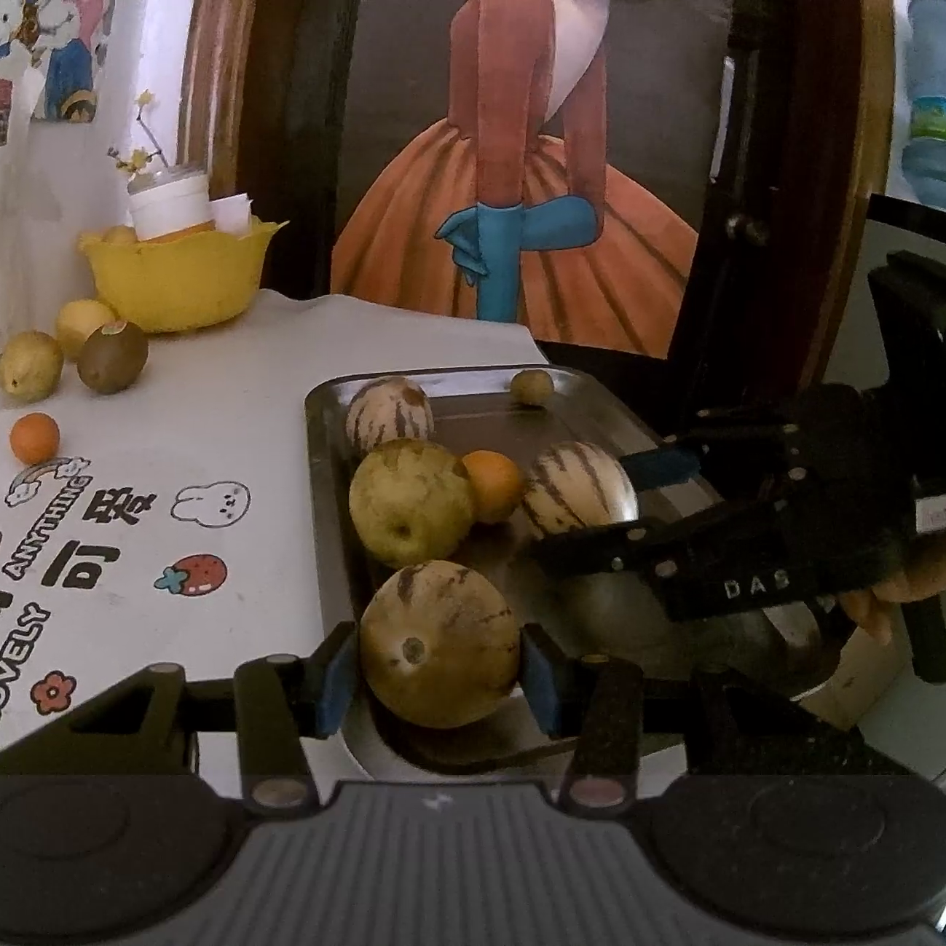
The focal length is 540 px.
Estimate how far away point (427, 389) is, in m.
0.374
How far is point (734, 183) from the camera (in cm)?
70.6
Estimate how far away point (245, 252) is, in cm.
42.9
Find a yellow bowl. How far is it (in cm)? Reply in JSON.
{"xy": [176, 281], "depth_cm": 40.4}
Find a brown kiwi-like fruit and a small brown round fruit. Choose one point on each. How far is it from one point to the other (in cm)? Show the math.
Brown kiwi-like fruit: pixel (112, 357), depth ≈ 32.6 cm
Small brown round fruit: pixel (533, 387), depth ≈ 35.5 cm
Gap in the image plane ≈ 29.9 cm
Depth gap = 35.5 - 32.6 = 2.9 cm
Distance = √(gap in the image plane² + depth gap²) = √(29.9² + 2.9²) = 30.0 cm
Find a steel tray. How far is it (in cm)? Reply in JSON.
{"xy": [580, 408], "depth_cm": 36.7}
